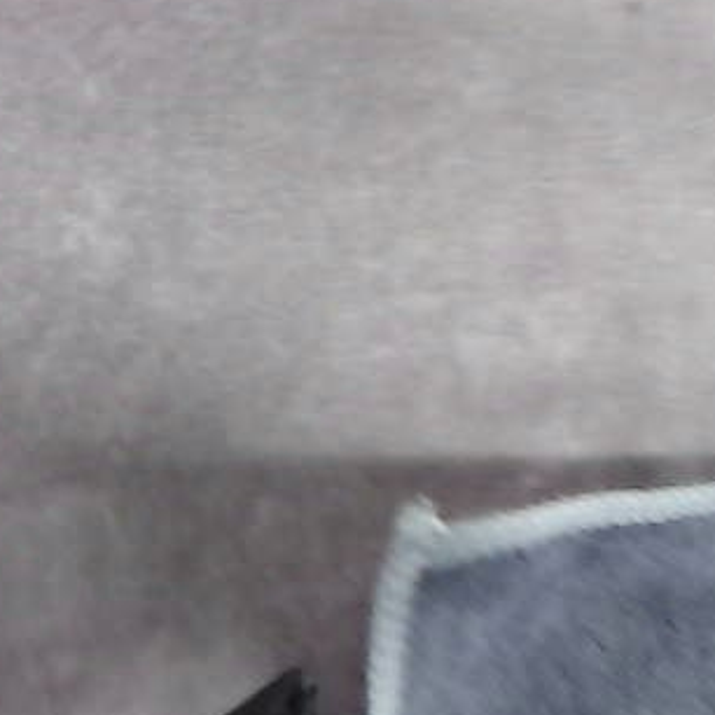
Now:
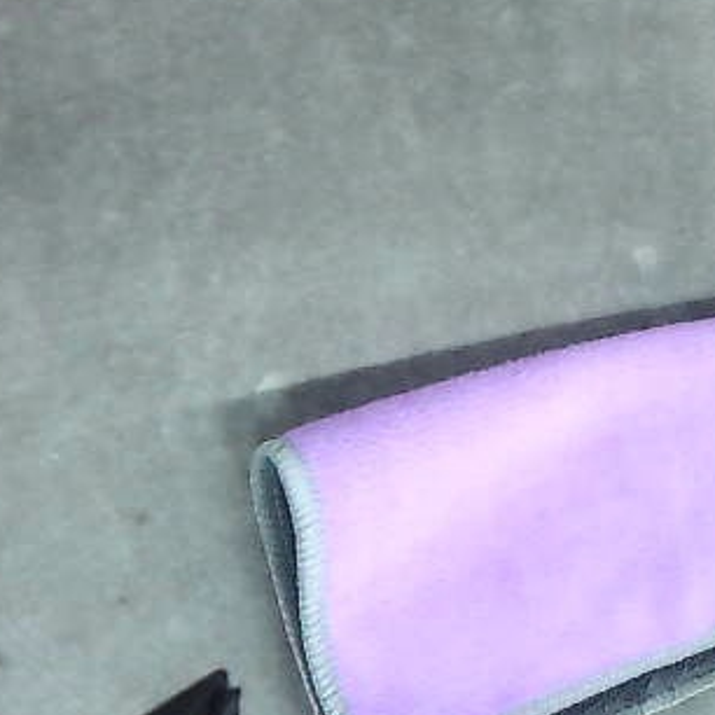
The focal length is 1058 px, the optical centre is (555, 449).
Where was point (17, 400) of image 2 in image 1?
out of view
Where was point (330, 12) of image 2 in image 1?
[519, 589]
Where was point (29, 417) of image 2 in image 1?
out of view
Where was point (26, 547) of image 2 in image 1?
out of view
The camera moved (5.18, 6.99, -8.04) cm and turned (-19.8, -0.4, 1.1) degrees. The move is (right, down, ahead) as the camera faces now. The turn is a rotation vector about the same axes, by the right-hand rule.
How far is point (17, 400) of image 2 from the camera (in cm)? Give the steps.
Match in image 1: out of view, so can't triangulate
Depth by eye: about 23.9 cm
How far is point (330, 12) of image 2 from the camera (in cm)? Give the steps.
Match in image 1: (519, 589)
Lens distortion: small
Corrected for the turn = (519, 589) rotated by (19.8, 0.4, -1.1) degrees = (525, 220)
Disparity in y = 220 - 12 = 208 px
Pixels from centre = 220 - 449 = -229 px
Depth = (focal length * move down - pixels from centre * move ahead) / disparity = (1058 * 6.99 - (-229) * (-8.04)) / 208 = (7395.42 - 1841.16) / 208 = 5554.26 / 208 = 26.7 cm
